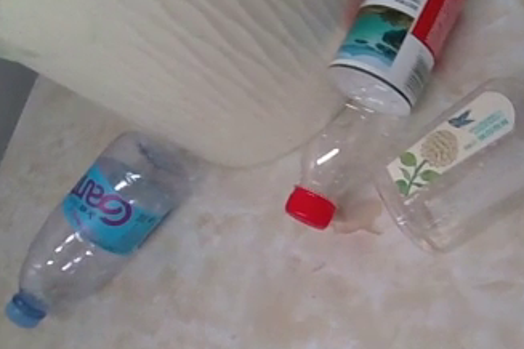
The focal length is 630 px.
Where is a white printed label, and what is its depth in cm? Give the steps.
Position in the image: (484, 120)
Edge pixels: (393, 179), (510, 103)
Span in pixels = √((510 - 393)² + (179 - 103)²) = 140 px
Real span ≈ 7.6 cm
Depth = focal length × real span / span in pixels = 630 × 7.6 / 140 = 34.2 cm
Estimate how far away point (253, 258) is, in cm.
47.7
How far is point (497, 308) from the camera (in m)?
0.366
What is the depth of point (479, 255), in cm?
38.3
